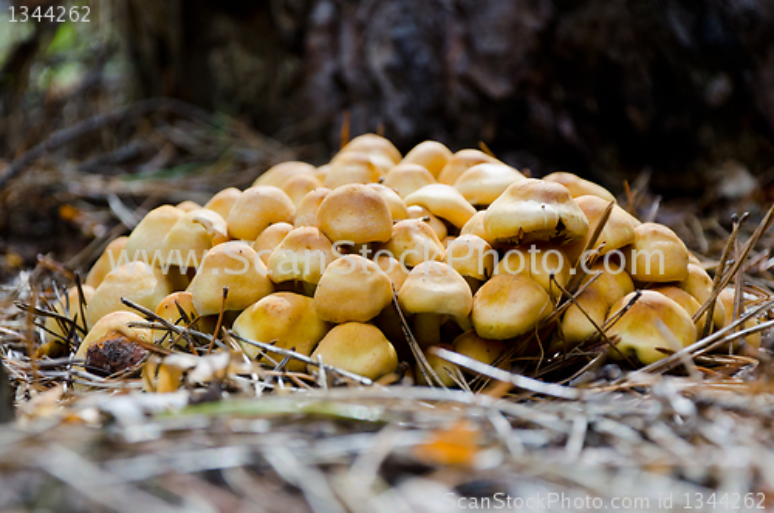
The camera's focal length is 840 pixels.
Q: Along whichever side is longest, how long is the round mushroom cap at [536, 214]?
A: It measures roughly 0.03 meters.
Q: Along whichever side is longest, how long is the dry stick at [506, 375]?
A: It measures roughly 0.05 meters.
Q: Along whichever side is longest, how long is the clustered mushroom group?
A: It measures roughly 0.25 meters.
